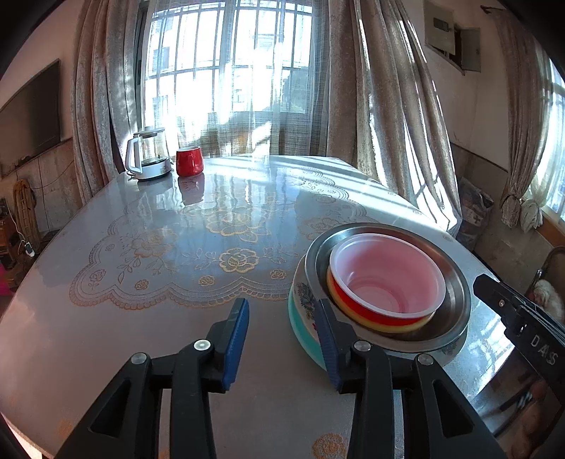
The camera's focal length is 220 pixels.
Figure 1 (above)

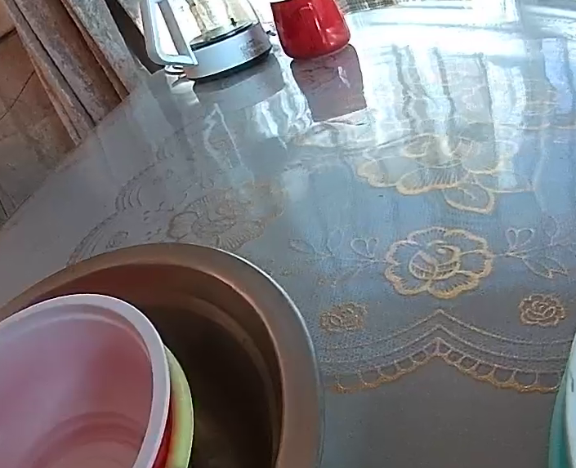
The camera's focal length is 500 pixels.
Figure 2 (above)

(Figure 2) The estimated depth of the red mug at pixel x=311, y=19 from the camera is 587 mm.
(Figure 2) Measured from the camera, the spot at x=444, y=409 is 179 mm away.
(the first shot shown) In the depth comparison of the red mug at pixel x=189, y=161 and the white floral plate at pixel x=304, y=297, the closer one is the white floral plate.
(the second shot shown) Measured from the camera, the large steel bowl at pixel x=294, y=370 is 120 mm away.
